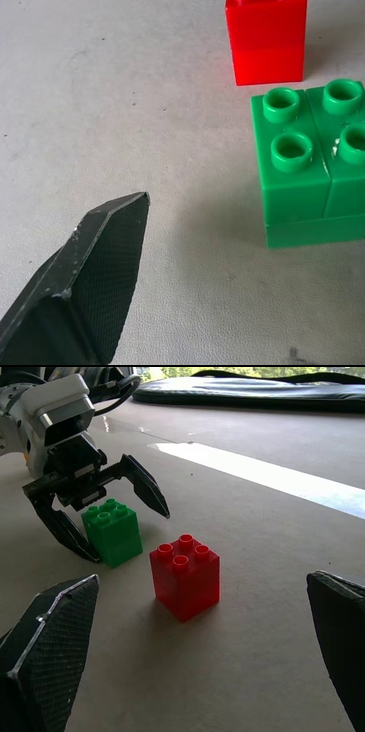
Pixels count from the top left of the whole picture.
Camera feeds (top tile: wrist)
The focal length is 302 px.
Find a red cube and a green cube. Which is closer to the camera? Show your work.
Red cube: pixel (266, 42), depth: about 12.1 cm
Green cube: pixel (322, 163), depth: about 7.1 cm
Depths: 7.1 < 12.1
Closer to the camera: green cube
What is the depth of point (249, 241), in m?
0.102
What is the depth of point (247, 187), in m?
0.112
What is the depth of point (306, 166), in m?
0.071
